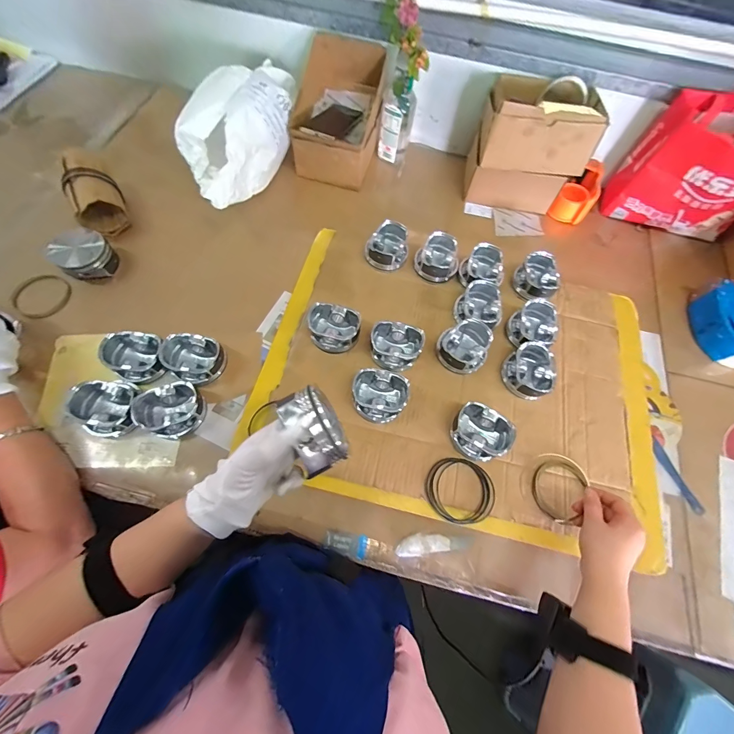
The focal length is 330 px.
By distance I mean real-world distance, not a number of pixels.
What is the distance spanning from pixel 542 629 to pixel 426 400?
1.037 ft

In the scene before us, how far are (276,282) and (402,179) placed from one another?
0.411 metres

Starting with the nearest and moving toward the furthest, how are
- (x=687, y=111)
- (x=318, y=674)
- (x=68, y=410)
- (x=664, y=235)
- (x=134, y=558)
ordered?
(x=318, y=674) < (x=134, y=558) < (x=68, y=410) < (x=687, y=111) < (x=664, y=235)

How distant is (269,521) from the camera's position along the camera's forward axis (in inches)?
18.45

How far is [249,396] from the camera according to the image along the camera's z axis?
53.9 centimetres

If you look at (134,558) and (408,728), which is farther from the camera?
(134,558)

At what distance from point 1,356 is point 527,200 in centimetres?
93.7

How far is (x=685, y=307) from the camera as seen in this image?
25.58 inches

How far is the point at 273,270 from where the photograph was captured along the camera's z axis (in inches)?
29.86

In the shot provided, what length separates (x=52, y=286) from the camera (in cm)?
57.4

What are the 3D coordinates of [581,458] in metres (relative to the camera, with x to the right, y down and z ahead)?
(0.338, 0.144, 0.520)

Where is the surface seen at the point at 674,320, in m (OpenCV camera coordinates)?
(0.601, -0.092, 0.645)

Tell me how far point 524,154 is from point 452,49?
0.247m

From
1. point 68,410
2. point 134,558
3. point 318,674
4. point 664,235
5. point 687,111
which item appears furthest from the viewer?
point 664,235

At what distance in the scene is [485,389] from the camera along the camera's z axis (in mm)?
554

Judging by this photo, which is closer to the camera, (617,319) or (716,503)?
(716,503)

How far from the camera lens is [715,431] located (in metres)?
0.562

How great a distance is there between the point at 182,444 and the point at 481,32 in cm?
88.1

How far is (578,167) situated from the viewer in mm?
620

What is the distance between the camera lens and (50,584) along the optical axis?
259 mm

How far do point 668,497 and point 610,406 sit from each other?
15.4 cm

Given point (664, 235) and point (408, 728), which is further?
point (664, 235)

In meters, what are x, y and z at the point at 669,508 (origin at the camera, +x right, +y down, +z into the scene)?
(0.463, 0.216, 0.505)
